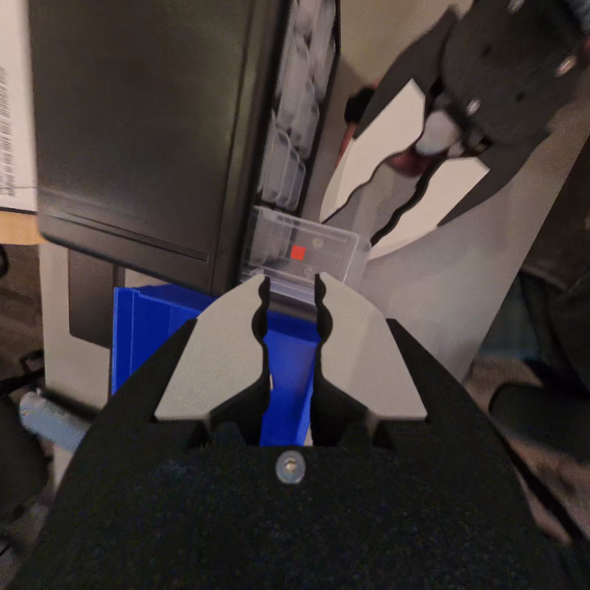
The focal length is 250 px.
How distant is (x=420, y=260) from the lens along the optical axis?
34.1cm

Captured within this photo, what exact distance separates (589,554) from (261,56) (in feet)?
1.339

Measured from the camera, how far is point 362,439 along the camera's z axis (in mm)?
56

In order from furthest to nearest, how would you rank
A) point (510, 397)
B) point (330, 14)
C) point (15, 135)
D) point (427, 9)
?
point (510, 397), point (427, 9), point (15, 135), point (330, 14)

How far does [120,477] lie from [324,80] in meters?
0.353

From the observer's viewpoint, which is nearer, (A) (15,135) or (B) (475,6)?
(B) (475,6)

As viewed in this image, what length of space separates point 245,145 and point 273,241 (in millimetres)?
62

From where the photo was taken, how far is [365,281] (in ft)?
1.187

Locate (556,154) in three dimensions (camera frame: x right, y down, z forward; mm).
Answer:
(302, -162, 285)

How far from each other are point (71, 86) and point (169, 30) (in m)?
0.075

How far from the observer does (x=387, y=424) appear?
0.061m

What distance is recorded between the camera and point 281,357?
415 millimetres

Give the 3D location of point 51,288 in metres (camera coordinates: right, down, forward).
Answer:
(-0.464, -0.013, 0.472)

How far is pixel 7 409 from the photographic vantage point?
40.47 inches

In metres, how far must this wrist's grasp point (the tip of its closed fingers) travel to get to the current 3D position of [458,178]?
0.123

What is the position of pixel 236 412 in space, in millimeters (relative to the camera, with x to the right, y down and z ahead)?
(-16, 32, 67)

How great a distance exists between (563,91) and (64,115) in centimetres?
29.2

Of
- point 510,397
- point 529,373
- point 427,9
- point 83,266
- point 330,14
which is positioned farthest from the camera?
point 529,373

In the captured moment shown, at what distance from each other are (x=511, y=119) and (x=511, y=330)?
0.392 metres

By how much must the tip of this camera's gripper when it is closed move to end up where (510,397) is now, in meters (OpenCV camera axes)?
(0.312, 0.158, 0.214)

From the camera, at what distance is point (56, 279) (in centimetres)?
46.5

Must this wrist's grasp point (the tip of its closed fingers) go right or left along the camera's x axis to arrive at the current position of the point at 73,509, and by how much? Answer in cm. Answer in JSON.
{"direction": "left", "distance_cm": 4.1}

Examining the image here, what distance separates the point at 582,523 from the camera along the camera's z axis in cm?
110.4

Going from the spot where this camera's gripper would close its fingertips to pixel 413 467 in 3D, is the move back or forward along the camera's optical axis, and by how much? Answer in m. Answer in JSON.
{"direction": "back", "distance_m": 0.094}

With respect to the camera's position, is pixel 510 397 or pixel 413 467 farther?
pixel 510 397

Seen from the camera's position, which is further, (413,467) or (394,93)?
(394,93)

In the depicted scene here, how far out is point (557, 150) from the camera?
11.20 inches
